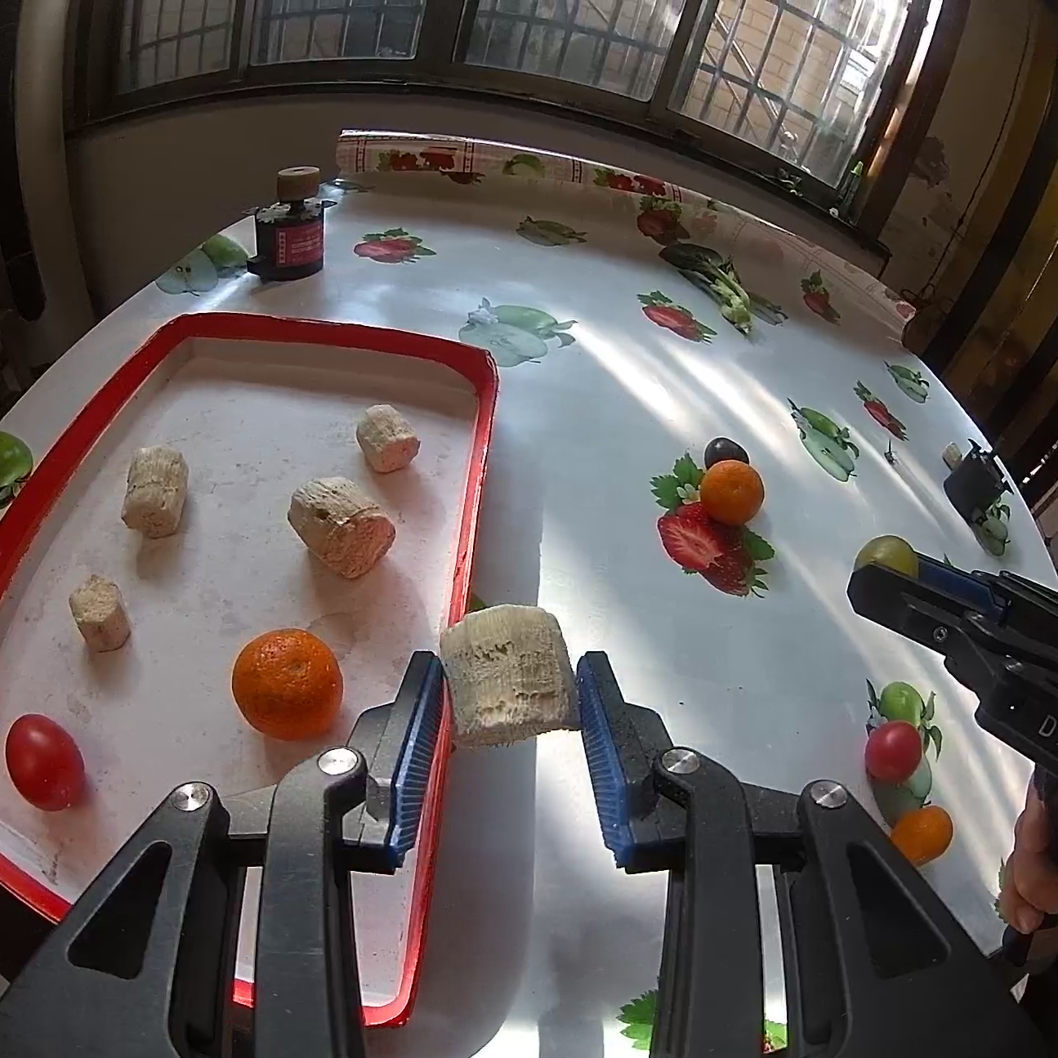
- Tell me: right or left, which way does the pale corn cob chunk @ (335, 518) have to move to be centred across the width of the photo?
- right
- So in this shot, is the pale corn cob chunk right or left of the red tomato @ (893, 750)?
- left
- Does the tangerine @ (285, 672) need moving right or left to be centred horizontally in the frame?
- right
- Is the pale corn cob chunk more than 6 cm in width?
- no
